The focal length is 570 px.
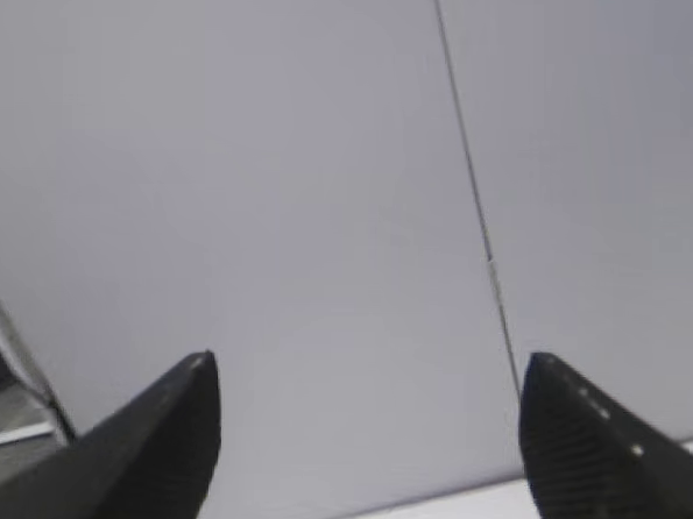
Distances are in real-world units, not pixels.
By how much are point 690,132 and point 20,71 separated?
1.643 feet

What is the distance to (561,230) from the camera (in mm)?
470

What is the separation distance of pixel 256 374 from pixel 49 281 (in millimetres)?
185

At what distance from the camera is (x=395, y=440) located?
551mm

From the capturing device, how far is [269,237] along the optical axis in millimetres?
463

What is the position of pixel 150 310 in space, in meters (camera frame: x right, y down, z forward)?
(-0.162, 0.042, 0.483)

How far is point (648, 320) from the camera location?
508mm

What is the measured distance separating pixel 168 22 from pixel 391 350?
316 millimetres

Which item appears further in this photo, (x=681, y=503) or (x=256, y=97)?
(x=256, y=97)

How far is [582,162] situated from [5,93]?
433mm

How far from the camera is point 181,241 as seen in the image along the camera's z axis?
0.461m

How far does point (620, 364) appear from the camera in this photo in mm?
527

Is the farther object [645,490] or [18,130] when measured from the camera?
[18,130]

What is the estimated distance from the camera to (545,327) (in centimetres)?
50.5

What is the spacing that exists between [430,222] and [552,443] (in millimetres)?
367

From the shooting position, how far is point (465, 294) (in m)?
0.490

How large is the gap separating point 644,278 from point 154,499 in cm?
49.2

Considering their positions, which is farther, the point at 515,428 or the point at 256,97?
the point at 515,428

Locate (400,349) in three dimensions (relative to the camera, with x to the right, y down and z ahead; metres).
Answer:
(0.048, 0.080, 0.509)

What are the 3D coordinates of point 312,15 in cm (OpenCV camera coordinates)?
(-2.4, -17.3, 40.2)

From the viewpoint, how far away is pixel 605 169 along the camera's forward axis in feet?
1.481

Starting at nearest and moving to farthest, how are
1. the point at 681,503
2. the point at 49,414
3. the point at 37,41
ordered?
the point at 681,503 → the point at 37,41 → the point at 49,414

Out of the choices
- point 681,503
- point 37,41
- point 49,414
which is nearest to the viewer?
point 681,503
